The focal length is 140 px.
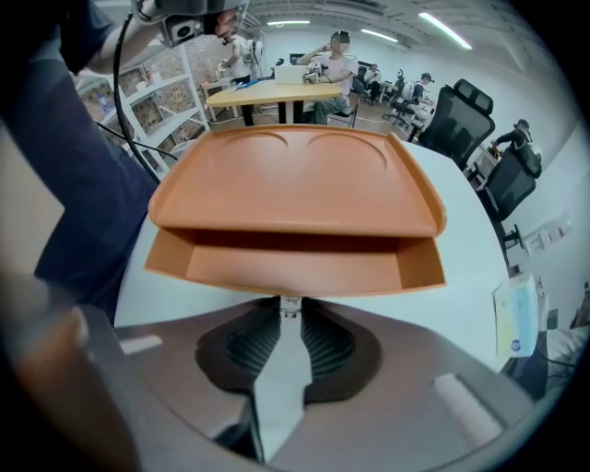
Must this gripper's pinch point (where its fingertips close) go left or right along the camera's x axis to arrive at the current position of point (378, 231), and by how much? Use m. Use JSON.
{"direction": "right", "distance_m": 0.066}

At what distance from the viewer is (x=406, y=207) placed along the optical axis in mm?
96

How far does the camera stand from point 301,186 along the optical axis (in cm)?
10.7

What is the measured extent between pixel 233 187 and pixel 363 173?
11.5cm

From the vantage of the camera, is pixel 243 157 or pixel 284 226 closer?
pixel 284 226

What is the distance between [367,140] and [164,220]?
243 mm

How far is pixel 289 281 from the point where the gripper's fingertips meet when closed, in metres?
0.033

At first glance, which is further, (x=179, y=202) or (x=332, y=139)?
(x=332, y=139)

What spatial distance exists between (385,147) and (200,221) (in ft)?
0.682

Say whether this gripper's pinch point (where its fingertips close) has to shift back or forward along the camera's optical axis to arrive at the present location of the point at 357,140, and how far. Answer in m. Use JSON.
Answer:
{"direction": "forward", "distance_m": 0.030}

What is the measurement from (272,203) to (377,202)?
82 millimetres

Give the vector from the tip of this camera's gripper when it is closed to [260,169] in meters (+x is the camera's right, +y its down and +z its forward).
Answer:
(-0.024, -0.110, 0.010)

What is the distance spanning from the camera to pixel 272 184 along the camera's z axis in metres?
0.108

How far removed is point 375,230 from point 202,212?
13.1 cm

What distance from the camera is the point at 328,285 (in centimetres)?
13.7

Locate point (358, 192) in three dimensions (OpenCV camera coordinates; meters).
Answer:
(0.051, -0.032, 0.103)

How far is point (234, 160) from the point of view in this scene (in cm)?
12.4

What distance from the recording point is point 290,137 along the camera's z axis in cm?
13.8

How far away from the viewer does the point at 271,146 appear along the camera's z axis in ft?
0.434

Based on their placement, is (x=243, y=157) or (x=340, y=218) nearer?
(x=340, y=218)

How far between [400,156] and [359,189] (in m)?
0.084

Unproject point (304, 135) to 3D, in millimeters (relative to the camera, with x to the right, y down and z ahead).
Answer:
(12, -112, 141)

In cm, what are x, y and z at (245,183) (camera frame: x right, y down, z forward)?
(-4.1, -4.1, 11.0)

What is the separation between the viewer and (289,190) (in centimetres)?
10.6

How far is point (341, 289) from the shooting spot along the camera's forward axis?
13.5 cm
